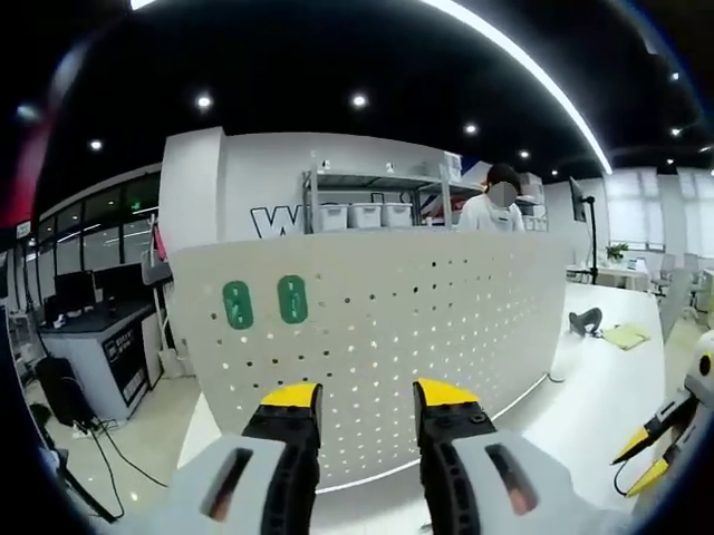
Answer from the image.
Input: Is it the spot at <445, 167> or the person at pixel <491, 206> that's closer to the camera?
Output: the person at pixel <491, 206>
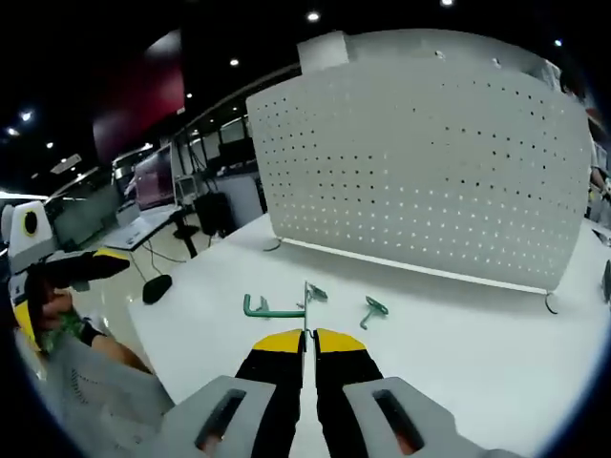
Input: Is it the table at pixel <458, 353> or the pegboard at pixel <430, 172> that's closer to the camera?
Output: the table
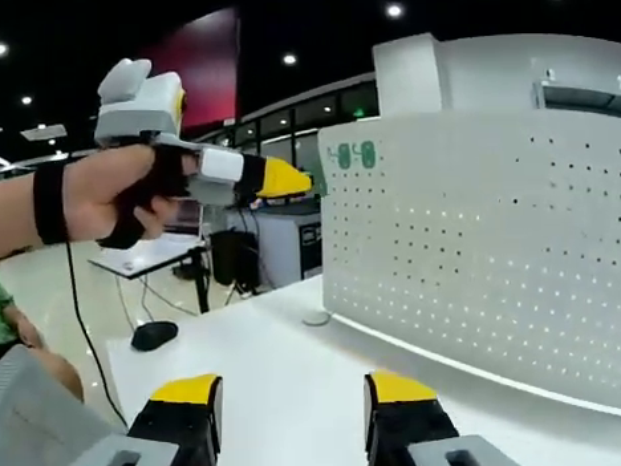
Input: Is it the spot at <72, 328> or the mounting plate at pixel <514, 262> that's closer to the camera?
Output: the mounting plate at pixel <514, 262>
